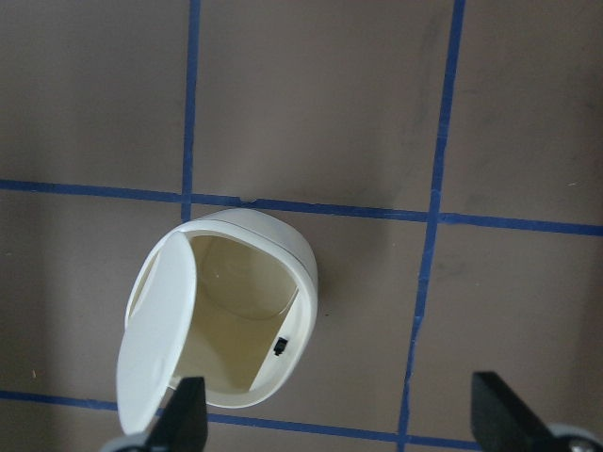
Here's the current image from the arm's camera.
the spot at (75, 133) depth:
43 centimeters.
the spot at (464, 279) depth:
43 centimeters.
the spot at (408, 272) depth:
43 centimeters.
the spot at (120, 248) depth:
45 centimeters.
